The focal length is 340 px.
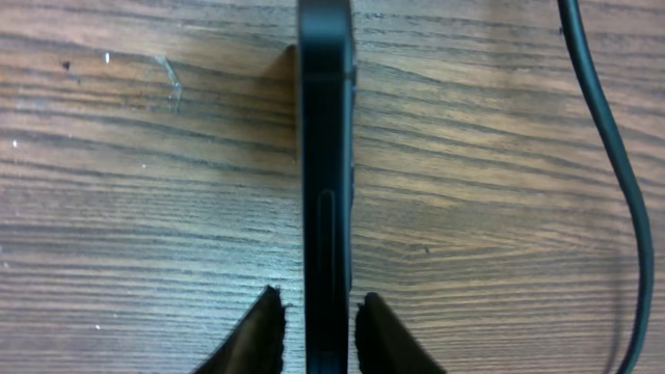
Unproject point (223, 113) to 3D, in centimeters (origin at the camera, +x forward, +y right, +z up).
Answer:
(11.7, -3.7, 2.5)

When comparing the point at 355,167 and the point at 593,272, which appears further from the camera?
the point at 593,272

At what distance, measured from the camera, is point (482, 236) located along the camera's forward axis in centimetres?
14.3

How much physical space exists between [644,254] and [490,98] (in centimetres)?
9.1

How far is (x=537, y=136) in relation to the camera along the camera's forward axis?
0.13m

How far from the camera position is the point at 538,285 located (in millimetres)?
153

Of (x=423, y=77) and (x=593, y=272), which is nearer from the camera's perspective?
(x=423, y=77)

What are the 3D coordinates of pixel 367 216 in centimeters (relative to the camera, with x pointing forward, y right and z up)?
(13.4, 1.5, -1.2)

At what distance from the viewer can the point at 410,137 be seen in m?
0.13

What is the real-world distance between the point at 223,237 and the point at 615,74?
16.4 centimetres

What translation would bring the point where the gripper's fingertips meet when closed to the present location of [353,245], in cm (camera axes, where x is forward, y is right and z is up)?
(4.2, 1.0, 1.0)

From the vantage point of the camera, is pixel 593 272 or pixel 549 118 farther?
pixel 593 272

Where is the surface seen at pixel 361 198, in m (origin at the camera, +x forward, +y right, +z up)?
(0.132, 0.012, -0.005)

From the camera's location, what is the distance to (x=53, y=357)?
137 mm

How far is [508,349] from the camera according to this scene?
0.16 meters

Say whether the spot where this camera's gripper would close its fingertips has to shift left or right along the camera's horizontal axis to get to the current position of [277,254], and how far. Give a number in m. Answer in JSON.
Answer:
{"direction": "left", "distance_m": 0.020}

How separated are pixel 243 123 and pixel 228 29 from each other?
0.03 m

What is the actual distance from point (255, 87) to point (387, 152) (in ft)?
0.17

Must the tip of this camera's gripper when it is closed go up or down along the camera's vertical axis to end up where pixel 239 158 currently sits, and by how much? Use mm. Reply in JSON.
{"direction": "up", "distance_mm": 45}

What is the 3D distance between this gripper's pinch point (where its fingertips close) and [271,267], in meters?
0.05

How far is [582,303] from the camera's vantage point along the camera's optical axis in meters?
0.16

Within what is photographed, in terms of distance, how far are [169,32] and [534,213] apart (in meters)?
0.16

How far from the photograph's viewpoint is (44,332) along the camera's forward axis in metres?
0.13

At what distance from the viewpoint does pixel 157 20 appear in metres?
0.11

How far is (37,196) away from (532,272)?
0.20m
